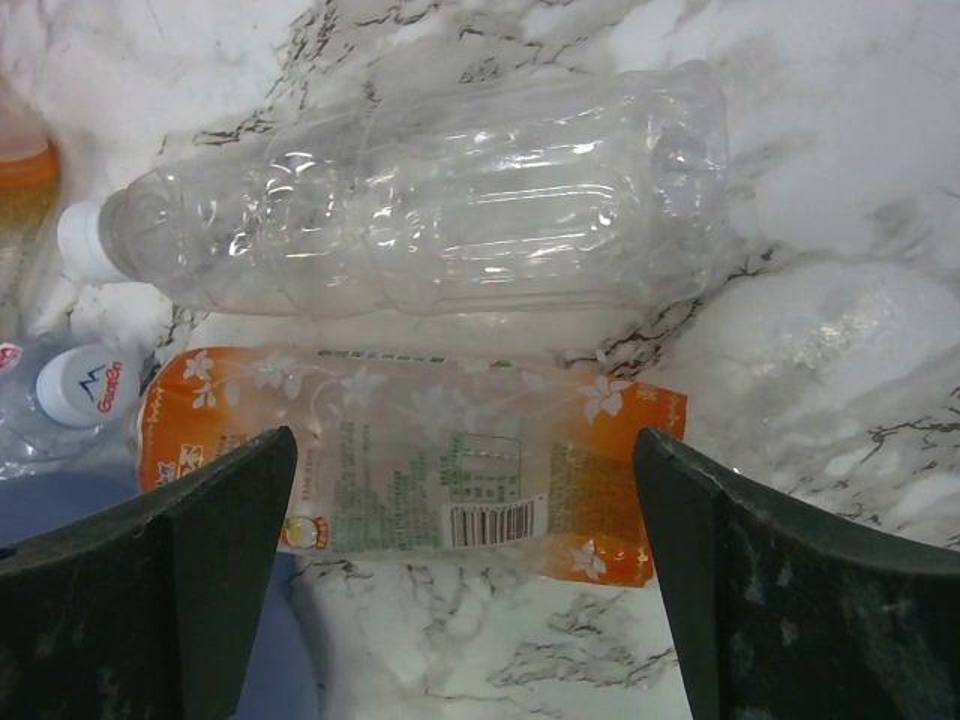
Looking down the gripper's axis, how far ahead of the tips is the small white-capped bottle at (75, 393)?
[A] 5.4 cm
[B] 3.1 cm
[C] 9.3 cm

A

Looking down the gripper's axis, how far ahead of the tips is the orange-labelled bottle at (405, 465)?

1.0 cm

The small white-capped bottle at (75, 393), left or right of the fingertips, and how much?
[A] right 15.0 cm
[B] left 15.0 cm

B

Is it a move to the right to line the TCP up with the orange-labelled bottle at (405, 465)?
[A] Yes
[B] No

B

